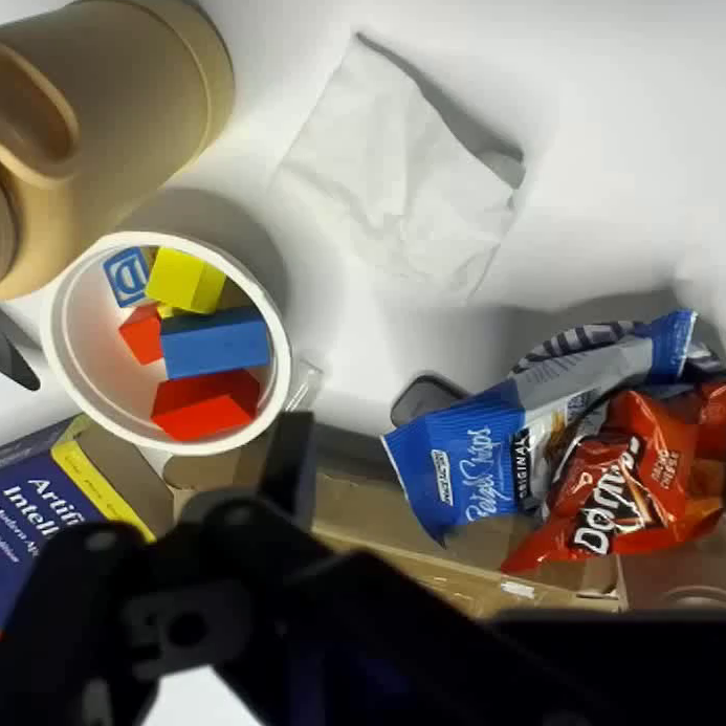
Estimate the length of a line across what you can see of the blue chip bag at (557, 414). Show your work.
Physical size ≈ 18.0 cm
Endpoints: (408, 501), (690, 337)
Size in pixels = √((690 - 408)² + (501 - 337)²) = 326 px
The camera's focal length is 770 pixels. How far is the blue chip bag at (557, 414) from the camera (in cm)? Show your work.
Distance from the camera = focal length · physical size / size in pixels = 770 · 18.0 / 326 = 42.5 cm
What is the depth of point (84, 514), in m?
0.56
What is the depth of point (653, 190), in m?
0.43
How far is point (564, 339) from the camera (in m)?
0.44
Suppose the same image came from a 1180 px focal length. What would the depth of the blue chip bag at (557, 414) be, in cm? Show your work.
Distance from the camera = focal length · physical size / size in pixels = 1180 · 18.0 / 326 = 65.2 cm
